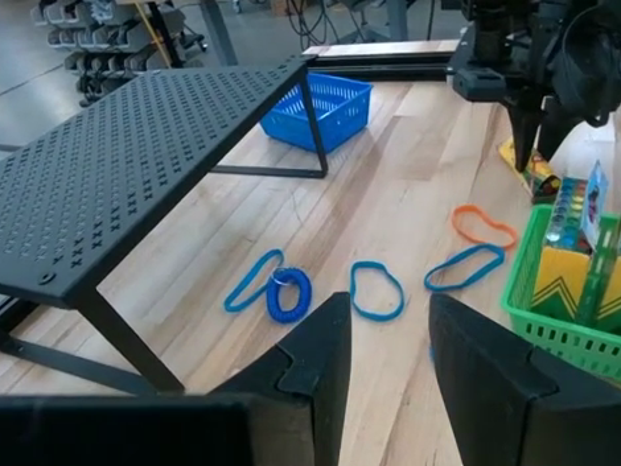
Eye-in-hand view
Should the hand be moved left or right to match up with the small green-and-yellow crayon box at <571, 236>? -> right
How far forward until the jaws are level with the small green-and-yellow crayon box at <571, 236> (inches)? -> 5.2 inches
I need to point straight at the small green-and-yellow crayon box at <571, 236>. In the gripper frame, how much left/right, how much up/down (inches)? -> 4.5 inches right / 1.0 inches down
